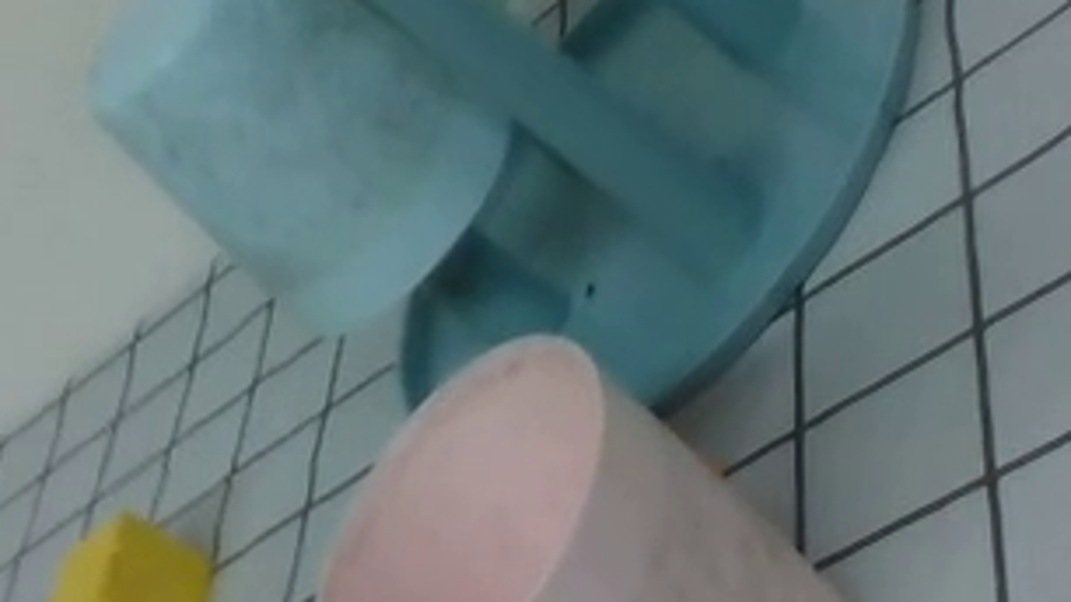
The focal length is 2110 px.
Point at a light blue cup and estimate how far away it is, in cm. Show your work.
Position in the image: (316, 141)
Endpoints: (204, 223), (379, 18)
Apparent span = √((379 − 204)² + (223 − 18)²) = 270 px
Real span ≈ 6.7 cm
Distance = focal length × real span ÷ apparent span = 2110 × 6.7 ÷ 270 = 52.4 cm
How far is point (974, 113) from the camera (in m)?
0.494
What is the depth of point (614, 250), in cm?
58.1
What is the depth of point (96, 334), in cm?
88.2
